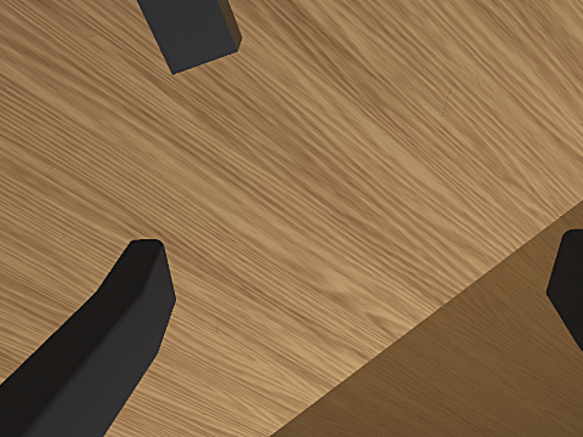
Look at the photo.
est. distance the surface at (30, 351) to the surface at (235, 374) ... 17.3 cm.
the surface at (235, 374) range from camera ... 44.4 cm.
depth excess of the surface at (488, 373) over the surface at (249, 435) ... 133.0 cm.
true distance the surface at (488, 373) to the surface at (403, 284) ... 164.7 cm.
